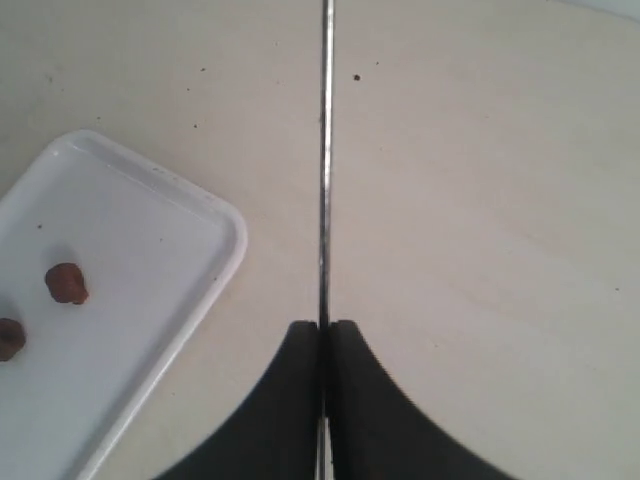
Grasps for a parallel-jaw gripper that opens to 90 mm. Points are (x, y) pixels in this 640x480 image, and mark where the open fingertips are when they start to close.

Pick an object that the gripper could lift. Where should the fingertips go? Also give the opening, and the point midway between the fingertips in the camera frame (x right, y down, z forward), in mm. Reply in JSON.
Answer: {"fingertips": [[44, 302], [103, 275]], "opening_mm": 40, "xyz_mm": [-147, 41, 300]}

